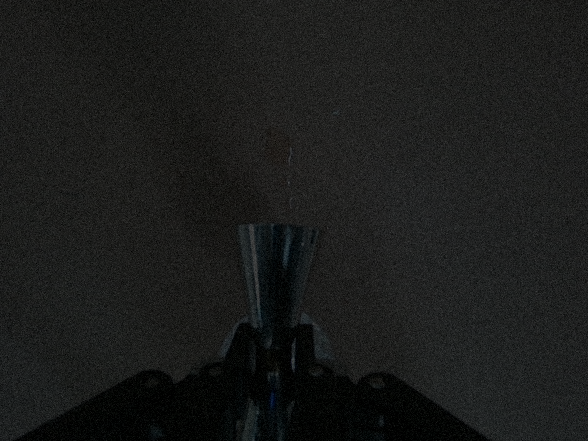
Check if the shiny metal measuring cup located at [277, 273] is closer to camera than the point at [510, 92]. Yes
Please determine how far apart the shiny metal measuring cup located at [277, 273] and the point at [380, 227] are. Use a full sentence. The point at [380, 227] lies at a distance from the shiny metal measuring cup located at [277, 273] of about 0.227 metres.
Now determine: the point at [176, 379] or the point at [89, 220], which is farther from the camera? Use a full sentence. Of the point at [176, 379] and the point at [89, 220], the one farther from the camera is the point at [176, 379].
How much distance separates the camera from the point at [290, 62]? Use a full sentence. Measured from the camera, the point at [290, 62] is 0.276 metres away.
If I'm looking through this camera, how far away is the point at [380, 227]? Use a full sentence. The camera is separated from the point at [380, 227] by 0.339 metres.
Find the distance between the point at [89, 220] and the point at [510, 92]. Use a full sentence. The estimated distance from the point at [510, 92] to the point at [89, 220] is 0.385 metres.
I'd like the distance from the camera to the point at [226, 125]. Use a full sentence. Measured from the camera, the point at [226, 125] is 0.297 metres away.
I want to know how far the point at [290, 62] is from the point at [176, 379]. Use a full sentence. The point at [176, 379] lies at a distance from the point at [290, 62] of about 0.376 metres.
